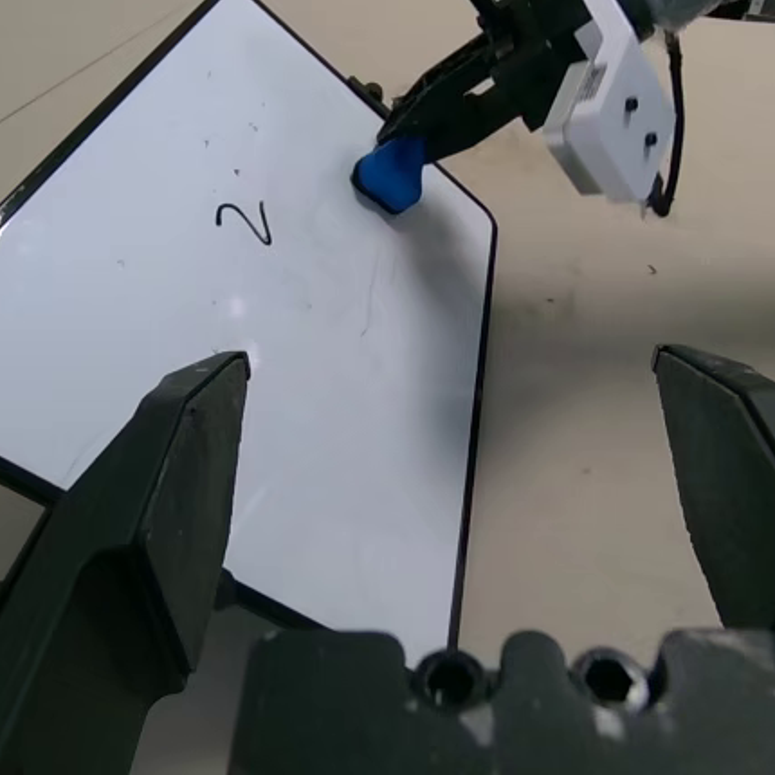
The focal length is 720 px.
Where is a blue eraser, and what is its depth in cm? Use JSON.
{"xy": [388, 175], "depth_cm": 33.9}
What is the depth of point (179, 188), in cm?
25.9
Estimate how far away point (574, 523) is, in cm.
28.7
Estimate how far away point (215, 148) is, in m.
0.283
